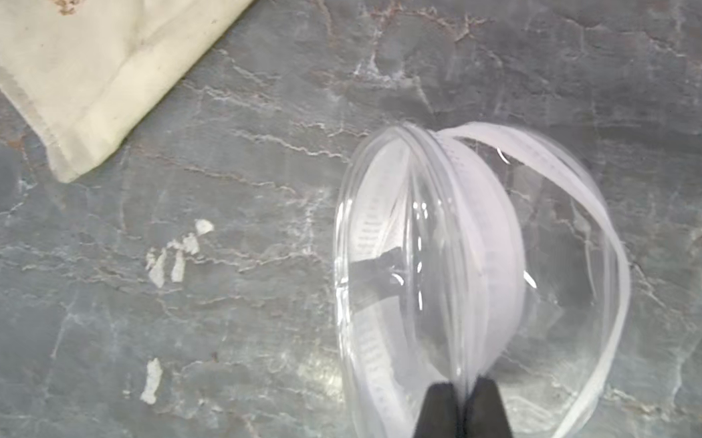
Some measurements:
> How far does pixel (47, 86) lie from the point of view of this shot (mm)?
The camera is 228 millimetres from pixel (47, 86).
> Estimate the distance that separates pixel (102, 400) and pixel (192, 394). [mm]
46 millimetres or so.
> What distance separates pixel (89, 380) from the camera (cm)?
About 24.3 centimetres.
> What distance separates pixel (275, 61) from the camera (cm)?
About 19.3 centimetres.
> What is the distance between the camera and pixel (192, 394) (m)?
Its depth is about 0.223 metres.
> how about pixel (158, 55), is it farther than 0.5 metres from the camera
no
